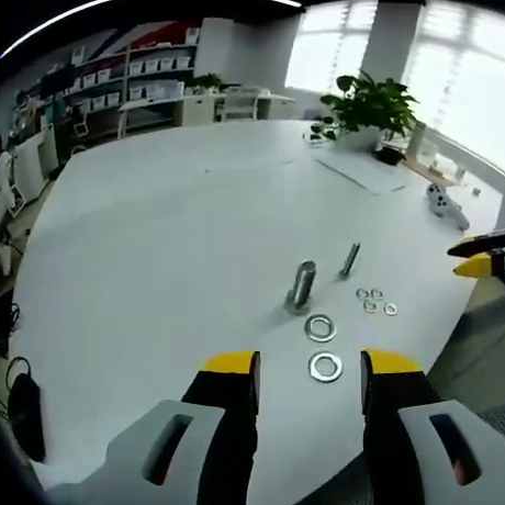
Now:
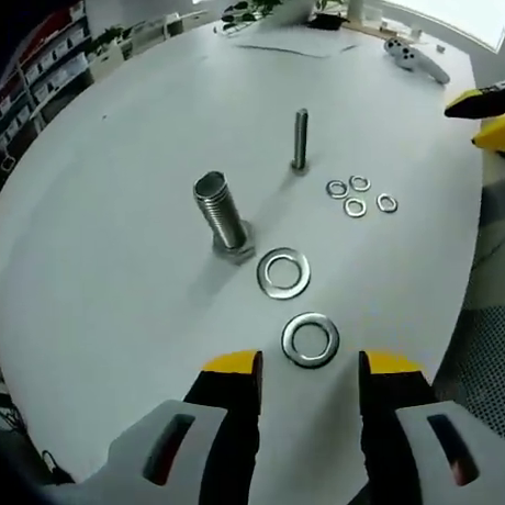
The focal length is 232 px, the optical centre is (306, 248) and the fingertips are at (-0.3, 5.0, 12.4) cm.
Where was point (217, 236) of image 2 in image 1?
[293, 293]
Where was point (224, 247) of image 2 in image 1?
[292, 302]
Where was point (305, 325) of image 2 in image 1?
[324, 358]
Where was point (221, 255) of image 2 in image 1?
[286, 306]
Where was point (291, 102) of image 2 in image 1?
[346, 226]
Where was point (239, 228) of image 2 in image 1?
[307, 294]
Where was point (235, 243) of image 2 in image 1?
[300, 302]
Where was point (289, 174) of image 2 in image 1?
[337, 276]
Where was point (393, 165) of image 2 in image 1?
[402, 287]
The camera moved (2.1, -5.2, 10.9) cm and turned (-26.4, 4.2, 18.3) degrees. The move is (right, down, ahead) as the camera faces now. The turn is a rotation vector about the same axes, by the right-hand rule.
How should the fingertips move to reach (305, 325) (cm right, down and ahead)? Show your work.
In image 1: (324, 358)
Lens distortion: too large to triangulate
Estimated depth ≈ 14.3 cm
Right of the camera ≈ 0.0 cm
Down from the camera ≈ 4.9 cm
From the fingertips = (right, down, depth) − fingertips = (0.0, 4.9, 14.3) − (-0.3, 5.0, 12.4) = (0.3, -0.1, 1.9) cm
Is that point where the fingertips would close? no
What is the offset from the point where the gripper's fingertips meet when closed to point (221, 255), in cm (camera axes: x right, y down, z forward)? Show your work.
In image 1: (286, 306)
Lens distortion: too large to triangulate
Estimated depth ≈ 16.0 cm
Right of the camera ≈ -6.2 cm
Down from the camera ≈ 0.5 cm
From the fingertips = (right, down, depth) − fingertips = (-6.2, 0.5, 16.0) − (-0.3, 5.0, 12.4) = (-5.9, -4.5, 3.6) cm
Is that point where the fingertips would close? no
